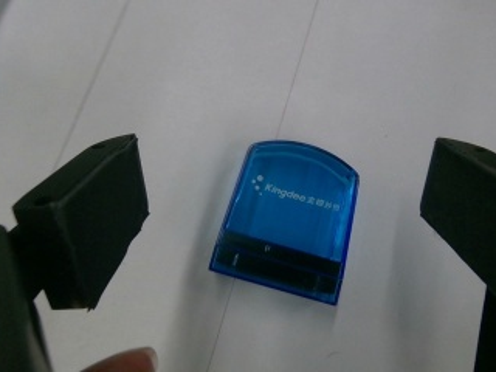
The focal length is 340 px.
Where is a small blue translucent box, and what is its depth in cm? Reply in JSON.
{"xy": [285, 219], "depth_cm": 13.1}
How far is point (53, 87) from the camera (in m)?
0.159
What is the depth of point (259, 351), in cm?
14.1
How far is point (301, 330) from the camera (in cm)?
14.4
